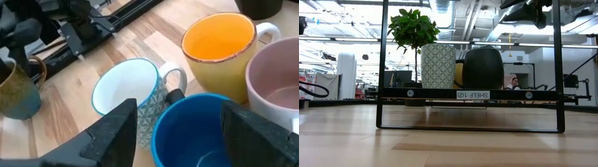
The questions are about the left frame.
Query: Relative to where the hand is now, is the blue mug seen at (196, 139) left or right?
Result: Right
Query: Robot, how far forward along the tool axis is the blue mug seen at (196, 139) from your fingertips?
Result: 0.139 meters
